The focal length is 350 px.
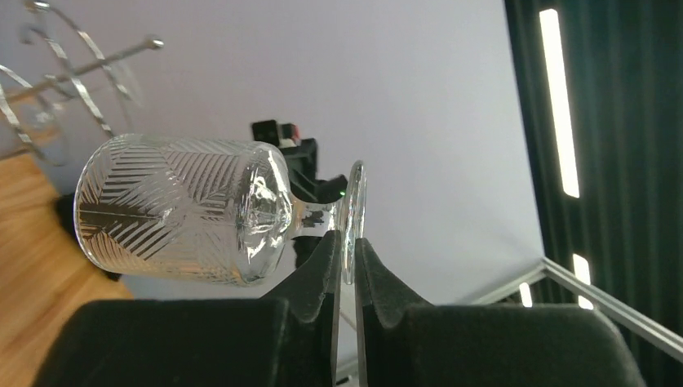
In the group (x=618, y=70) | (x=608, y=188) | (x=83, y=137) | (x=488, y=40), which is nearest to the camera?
(x=83, y=137)

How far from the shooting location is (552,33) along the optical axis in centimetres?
198.5

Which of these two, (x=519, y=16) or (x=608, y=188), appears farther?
(x=519, y=16)

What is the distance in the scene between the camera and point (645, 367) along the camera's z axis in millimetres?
2388

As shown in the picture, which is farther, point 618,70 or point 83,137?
point 618,70

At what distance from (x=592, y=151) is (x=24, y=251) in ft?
8.184

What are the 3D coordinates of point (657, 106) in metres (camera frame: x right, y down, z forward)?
(1.480, -0.407, 1.603)

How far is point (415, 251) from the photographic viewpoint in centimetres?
87.8

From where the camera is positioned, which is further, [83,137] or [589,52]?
[589,52]

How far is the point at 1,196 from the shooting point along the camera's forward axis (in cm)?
48.6

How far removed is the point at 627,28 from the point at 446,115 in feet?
4.881

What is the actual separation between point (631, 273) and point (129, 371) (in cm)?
282.2

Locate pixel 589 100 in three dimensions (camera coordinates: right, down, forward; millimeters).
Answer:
(1388, -523, 1925)

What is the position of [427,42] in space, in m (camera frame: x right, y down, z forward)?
(0.180, -0.316, 0.736)

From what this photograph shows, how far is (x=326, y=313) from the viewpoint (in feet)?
0.232

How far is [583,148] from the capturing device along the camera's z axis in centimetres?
210.0

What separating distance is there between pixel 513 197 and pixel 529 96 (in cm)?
181.7

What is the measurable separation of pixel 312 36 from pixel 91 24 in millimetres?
377

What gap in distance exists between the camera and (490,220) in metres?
0.903

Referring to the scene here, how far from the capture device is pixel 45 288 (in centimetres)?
48.6

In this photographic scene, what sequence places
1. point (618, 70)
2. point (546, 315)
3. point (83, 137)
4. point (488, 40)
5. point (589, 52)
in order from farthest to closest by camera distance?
point (589, 52) > point (618, 70) > point (488, 40) > point (83, 137) > point (546, 315)

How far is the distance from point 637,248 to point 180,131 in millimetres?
2474

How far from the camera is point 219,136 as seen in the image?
699 millimetres
